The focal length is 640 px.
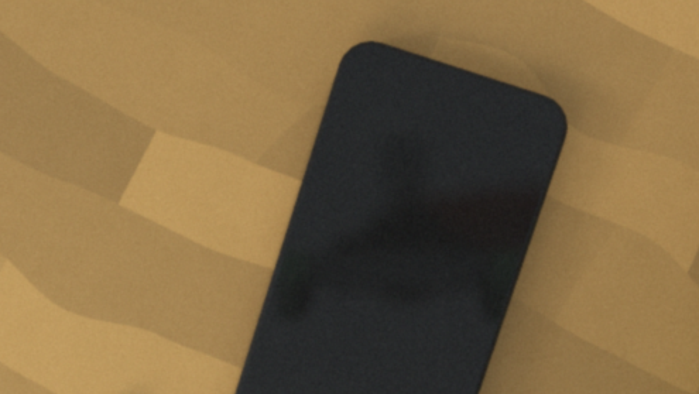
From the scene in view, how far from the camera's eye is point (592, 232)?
0.188 m

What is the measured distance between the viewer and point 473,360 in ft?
0.606

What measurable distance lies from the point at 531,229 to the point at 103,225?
129 mm

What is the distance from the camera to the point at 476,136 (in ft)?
0.596

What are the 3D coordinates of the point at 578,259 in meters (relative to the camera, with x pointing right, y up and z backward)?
(0.069, -0.019, -0.189)

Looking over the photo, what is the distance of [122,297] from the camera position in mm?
201

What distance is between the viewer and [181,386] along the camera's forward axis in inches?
7.92

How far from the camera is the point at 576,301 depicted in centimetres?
19.0

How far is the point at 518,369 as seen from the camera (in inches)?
7.56

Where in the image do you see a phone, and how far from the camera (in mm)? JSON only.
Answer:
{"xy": [396, 259], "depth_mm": 185}

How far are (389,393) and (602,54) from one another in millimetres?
118

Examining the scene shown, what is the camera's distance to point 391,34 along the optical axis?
190mm

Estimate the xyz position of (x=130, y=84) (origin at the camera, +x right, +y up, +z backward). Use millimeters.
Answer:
(-66, 34, -198)
